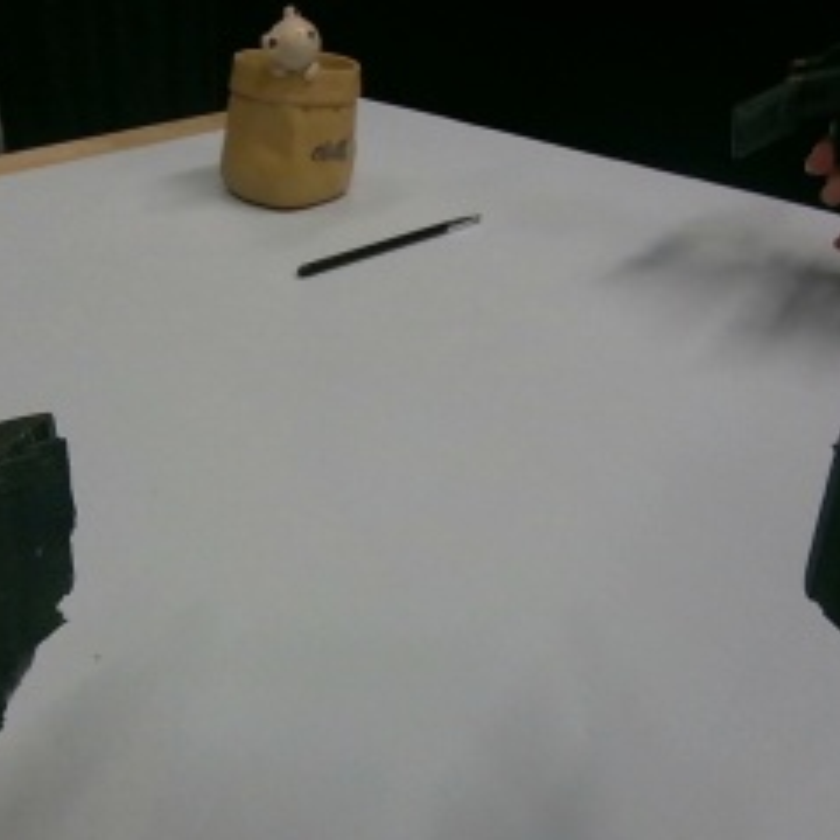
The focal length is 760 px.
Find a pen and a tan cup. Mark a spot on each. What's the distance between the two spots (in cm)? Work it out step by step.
Pen: pixel (453, 225), depth ≈ 46.3 cm
Tan cup: pixel (292, 113), depth ≈ 42.5 cm
Offset in the image plane ≈ 10.8 cm
Depth offset = 46.3 - 42.5 = 3.8 cm
Total distance = √(offset in the image plane² + depth offset²) = √(10.8² + 3.8²) = 11.4 cm
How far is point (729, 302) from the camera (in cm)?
40.6
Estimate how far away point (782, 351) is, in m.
0.364
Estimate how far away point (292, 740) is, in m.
0.171
